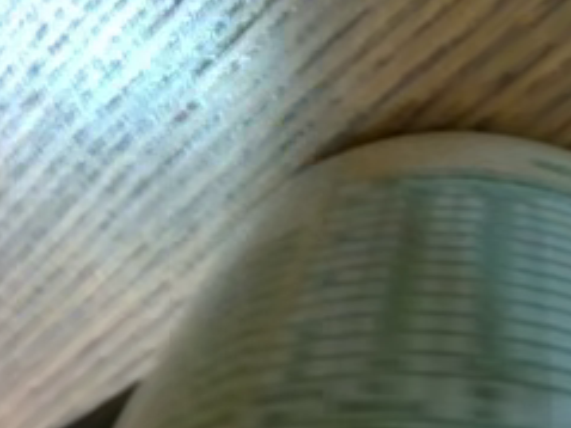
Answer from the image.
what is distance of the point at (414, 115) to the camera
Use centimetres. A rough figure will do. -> 9 centimetres from the camera.
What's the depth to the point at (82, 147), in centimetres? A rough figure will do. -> I'd estimate 11 centimetres.
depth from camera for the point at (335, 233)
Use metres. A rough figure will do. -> It's about 0.08 metres away.
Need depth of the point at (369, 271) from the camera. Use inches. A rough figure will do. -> About 3 inches.
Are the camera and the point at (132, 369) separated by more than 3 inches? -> Yes.
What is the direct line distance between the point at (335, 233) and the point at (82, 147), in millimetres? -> The distance is about 44 millimetres.
